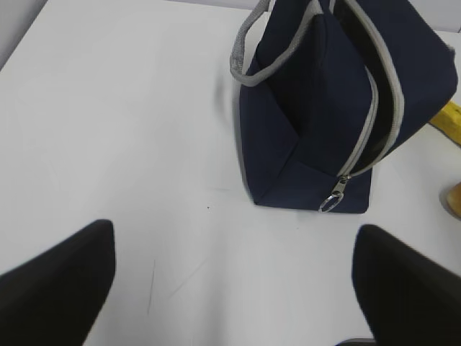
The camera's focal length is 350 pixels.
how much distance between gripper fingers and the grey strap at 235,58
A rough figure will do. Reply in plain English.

I'd put it at 13 inches.

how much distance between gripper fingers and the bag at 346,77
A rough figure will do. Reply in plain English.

I'd put it at 8 inches.

